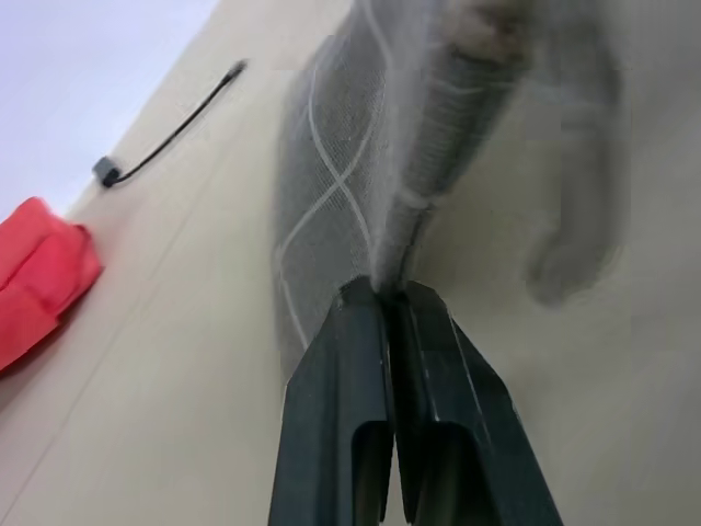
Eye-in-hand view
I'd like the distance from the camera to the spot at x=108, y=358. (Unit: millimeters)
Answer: 257 millimeters from the camera.
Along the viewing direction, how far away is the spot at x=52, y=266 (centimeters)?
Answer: Its depth is about 30.2 centimeters.
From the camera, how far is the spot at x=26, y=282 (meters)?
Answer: About 0.295 meters from the camera.
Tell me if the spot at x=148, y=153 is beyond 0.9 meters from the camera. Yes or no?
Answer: no
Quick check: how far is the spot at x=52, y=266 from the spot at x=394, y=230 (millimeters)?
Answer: About 312 millimeters.
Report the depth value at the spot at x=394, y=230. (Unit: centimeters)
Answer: I'd estimate 7.6 centimeters.
